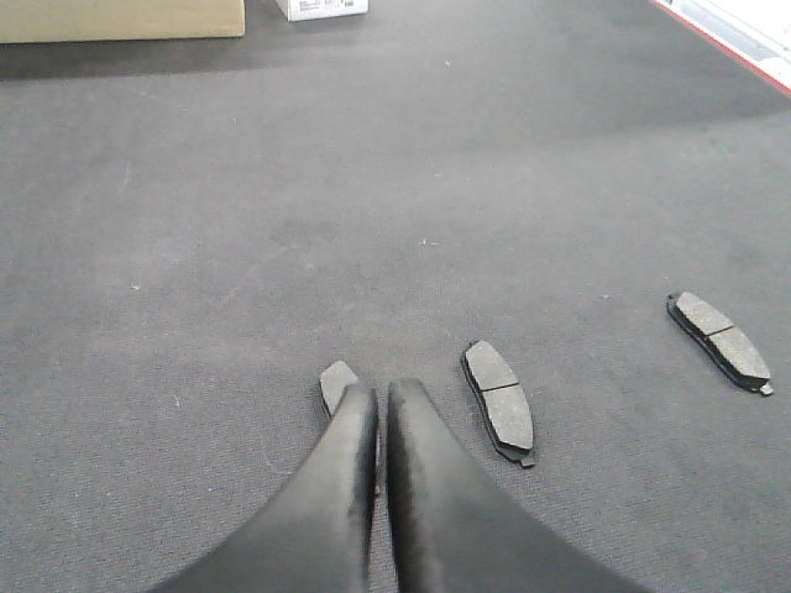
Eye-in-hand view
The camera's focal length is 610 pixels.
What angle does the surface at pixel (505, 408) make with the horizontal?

About 2 deg

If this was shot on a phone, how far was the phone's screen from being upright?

About 45 deg

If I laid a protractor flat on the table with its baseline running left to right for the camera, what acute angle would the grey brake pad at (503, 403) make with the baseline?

About 77 deg

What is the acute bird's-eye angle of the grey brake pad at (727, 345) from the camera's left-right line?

About 70 deg

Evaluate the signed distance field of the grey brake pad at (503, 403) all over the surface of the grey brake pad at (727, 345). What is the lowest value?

About 17.0 cm

